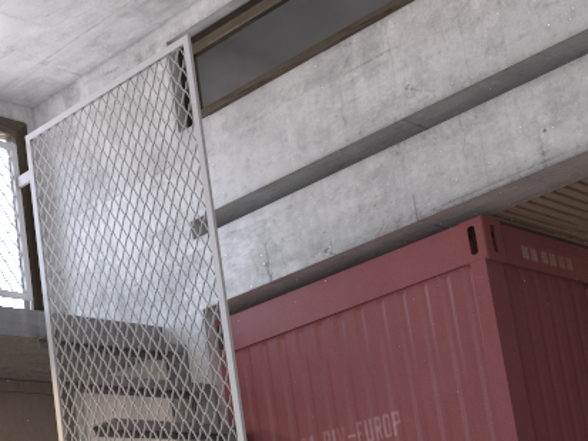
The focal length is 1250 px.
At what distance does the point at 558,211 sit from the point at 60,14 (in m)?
3.22

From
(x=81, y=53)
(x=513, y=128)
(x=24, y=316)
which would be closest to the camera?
(x=513, y=128)

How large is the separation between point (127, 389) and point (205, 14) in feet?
7.73

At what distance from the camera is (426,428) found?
6383 mm

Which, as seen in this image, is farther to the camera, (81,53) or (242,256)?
(81,53)

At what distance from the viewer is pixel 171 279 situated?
25.2 feet

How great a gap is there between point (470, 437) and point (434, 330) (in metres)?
0.59

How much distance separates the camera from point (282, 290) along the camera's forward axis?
7316 mm

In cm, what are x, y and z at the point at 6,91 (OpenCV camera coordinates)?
(-194, -85, 858)

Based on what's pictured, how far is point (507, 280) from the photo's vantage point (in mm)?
6463

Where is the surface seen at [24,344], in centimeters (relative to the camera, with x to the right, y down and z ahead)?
(-152, 70, 698)

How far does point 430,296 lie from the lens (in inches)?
256

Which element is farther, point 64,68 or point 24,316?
point 64,68

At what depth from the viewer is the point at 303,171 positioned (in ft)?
23.4

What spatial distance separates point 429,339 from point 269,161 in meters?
1.49

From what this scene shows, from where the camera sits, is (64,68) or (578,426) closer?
(578,426)

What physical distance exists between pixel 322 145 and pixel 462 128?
913 millimetres

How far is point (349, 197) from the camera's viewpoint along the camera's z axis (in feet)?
22.4

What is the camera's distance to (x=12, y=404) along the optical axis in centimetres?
760

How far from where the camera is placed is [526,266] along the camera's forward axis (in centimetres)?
659

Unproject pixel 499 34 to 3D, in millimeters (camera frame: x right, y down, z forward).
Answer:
(997, -887, 6357)

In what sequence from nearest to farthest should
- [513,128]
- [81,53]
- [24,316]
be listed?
[513,128] → [24,316] → [81,53]

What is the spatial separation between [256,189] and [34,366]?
1713 mm
